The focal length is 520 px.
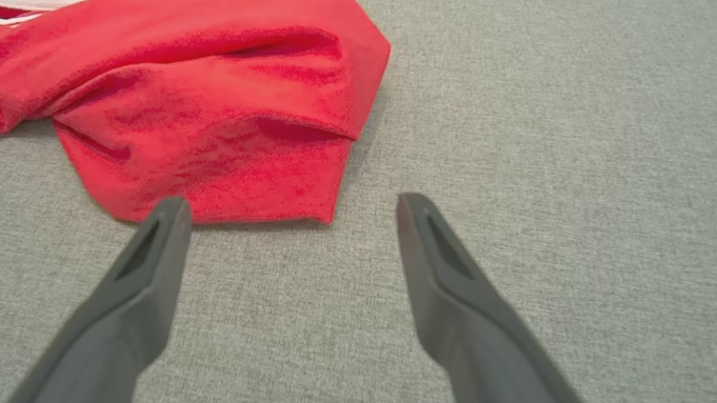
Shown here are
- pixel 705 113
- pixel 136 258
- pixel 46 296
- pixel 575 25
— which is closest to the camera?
pixel 136 258

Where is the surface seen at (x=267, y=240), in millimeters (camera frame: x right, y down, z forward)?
(-39, 17, 223)

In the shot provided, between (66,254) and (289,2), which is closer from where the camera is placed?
(66,254)

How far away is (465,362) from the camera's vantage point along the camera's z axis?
7.9 cm

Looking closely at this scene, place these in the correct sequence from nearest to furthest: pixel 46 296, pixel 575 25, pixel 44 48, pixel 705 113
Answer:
pixel 46 296
pixel 44 48
pixel 705 113
pixel 575 25

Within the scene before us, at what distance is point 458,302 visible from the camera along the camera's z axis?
84 millimetres

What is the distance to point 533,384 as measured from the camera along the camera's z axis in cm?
7.2

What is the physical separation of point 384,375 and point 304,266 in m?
0.05

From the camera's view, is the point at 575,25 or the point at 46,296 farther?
the point at 575,25

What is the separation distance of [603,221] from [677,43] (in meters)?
0.18

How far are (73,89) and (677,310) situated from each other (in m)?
0.28

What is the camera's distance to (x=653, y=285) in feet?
0.75

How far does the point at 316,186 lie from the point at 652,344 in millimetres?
139

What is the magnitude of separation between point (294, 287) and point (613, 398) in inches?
4.71

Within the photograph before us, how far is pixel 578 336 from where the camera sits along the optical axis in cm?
21.2

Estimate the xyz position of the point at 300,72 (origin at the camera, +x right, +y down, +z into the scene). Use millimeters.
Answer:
(-25, -57, 226)

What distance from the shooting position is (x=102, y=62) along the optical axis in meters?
0.22

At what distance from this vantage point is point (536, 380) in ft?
0.24

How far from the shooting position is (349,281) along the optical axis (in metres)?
0.22

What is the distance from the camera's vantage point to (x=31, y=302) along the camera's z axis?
0.650ft

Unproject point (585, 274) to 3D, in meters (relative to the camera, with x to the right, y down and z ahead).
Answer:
(0.091, 0.029, 0.229)

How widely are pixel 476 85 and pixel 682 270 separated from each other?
0.13 m

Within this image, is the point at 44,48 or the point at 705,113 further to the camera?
the point at 705,113
